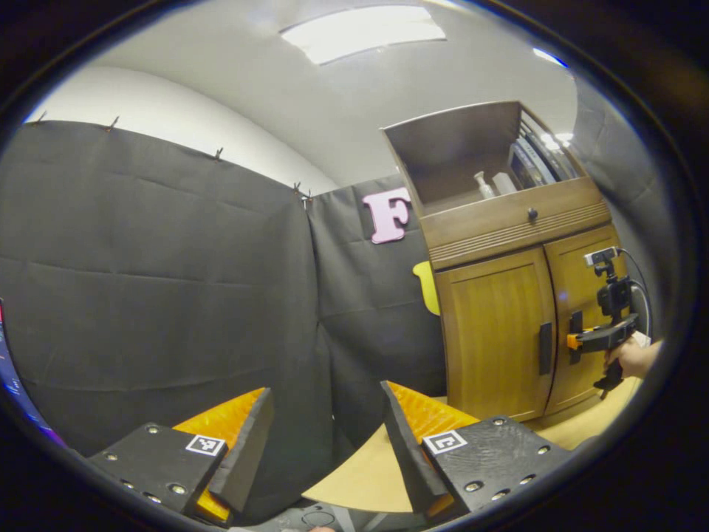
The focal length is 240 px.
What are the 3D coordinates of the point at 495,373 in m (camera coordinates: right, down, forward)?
(0.301, 0.243, 0.376)

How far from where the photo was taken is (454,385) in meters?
0.413

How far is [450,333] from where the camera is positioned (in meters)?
0.442

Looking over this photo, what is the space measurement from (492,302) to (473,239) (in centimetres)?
14.9

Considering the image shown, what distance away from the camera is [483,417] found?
360 millimetres

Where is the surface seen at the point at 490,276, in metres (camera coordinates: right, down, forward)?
(0.276, 0.023, 0.421)

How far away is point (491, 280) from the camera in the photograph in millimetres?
419

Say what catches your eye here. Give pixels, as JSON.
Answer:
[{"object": "white bottle", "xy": [483, 185]}, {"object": "small dark knob", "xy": [533, 214]}, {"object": "lit ceiling panel", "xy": [363, 31]}]

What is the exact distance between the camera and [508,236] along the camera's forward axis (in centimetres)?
40.7

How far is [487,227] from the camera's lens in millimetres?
432

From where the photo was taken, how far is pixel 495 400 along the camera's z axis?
0.360 metres

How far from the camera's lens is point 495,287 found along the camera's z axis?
0.412 m

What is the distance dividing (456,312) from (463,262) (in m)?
0.115
